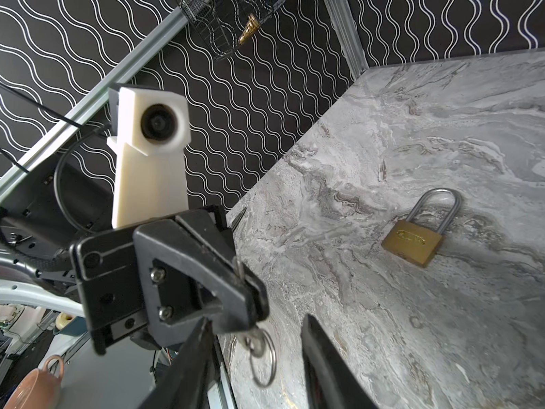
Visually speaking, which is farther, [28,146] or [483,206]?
[28,146]

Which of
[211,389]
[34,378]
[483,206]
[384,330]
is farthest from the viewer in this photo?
[34,378]

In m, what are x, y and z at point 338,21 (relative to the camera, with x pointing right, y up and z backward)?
(0.184, 0.490, -0.656)

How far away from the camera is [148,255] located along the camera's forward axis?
0.120 m

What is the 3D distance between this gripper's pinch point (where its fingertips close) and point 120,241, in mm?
85

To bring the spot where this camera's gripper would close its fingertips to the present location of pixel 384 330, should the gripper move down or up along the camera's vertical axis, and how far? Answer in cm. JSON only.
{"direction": "down", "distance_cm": 9.3}

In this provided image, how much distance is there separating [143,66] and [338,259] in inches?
21.56

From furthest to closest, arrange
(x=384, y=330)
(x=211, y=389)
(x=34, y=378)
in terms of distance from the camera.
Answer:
(x=34, y=378) → (x=211, y=389) → (x=384, y=330)

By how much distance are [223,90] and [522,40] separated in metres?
0.595

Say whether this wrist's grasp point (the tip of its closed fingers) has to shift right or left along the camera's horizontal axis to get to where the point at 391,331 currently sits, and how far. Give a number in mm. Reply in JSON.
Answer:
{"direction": "right", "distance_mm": 147}

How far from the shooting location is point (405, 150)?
0.431 metres

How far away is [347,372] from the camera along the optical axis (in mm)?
68

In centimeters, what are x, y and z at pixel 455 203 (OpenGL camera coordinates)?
(24.0, 0.2, -32.1)

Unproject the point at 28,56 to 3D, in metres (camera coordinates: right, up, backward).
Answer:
(-0.459, 0.261, -0.389)

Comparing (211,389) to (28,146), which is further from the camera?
(28,146)

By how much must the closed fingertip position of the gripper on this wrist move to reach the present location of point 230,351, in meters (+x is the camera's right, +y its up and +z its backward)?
(-0.063, -0.179, -0.283)

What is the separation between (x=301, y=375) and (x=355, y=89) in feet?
2.132

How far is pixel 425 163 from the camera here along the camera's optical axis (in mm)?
393

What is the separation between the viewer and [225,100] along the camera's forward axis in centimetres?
59.2

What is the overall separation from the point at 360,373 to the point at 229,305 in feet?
0.848

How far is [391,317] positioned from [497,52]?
0.513 meters

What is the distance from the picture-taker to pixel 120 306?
0.127 metres

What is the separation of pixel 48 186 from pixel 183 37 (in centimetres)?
48.7

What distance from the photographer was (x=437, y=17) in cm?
51.2

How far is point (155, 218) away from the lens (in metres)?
0.136

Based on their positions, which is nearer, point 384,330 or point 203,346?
point 203,346

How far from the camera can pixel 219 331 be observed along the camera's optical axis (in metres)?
0.102
